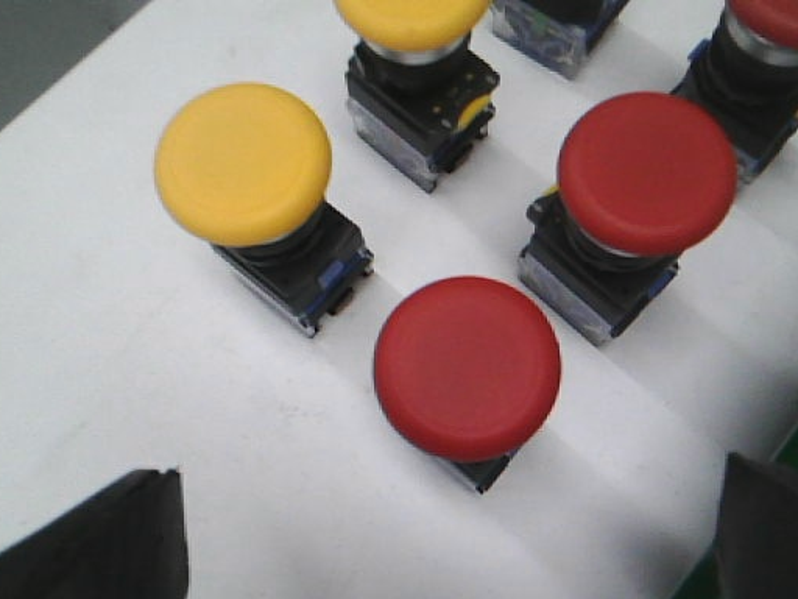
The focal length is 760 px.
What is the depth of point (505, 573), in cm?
21.3
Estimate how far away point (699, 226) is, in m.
0.161
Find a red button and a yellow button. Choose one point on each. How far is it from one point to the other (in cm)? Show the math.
Red button: at (466, 354), depth ≈ 15.3 cm
Yellow button: at (243, 156), depth ≈ 16.5 cm
Difference across the image ≈ 6.4 cm
Depth difference = 16.5 − 15.3 = 1.2 cm
Total distance = √(difference across the image² + depth difference²) = √(6.4² + 1.2²) = 6.5 cm
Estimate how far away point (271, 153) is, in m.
0.165
